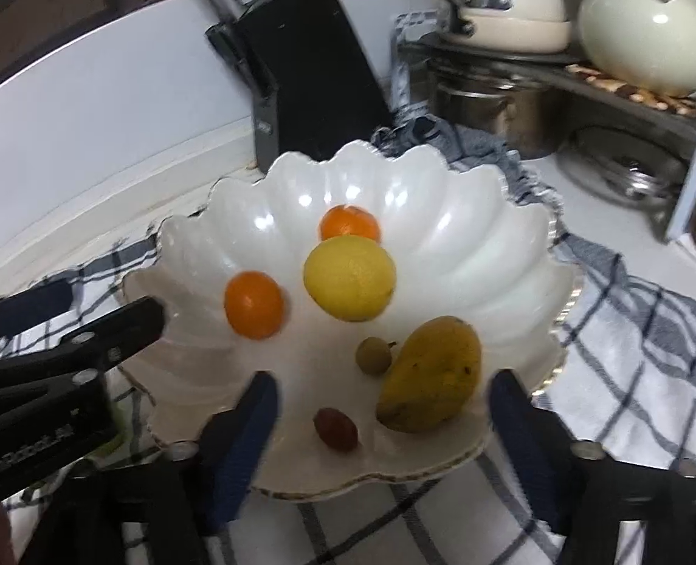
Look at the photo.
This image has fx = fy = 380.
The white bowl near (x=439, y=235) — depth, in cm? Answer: about 29.5 centimeters
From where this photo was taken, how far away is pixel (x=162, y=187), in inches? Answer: about 17.0 inches
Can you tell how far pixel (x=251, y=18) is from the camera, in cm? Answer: about 27.6 centimeters
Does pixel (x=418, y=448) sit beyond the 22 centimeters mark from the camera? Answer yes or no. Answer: no
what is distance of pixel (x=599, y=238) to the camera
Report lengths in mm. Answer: about 299 millimeters
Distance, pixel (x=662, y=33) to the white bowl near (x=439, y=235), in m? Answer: about 0.300 meters
